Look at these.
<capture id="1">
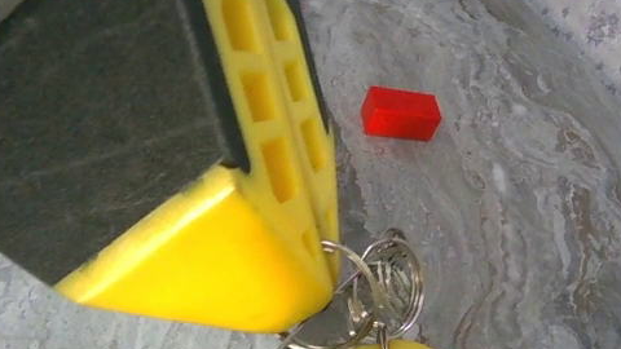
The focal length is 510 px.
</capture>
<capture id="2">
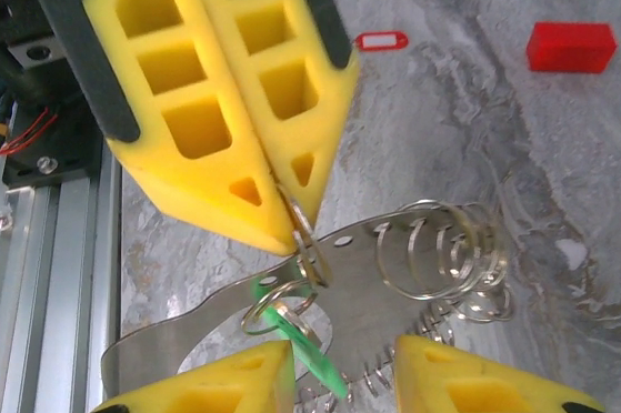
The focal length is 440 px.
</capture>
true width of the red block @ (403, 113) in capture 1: 4.1 cm
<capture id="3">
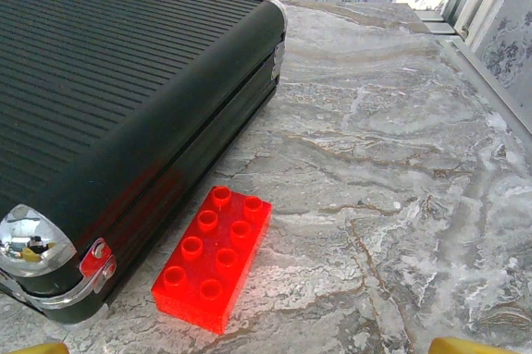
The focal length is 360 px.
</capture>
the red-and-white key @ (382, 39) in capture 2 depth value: 40.4 cm
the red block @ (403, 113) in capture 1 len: 6.7 cm
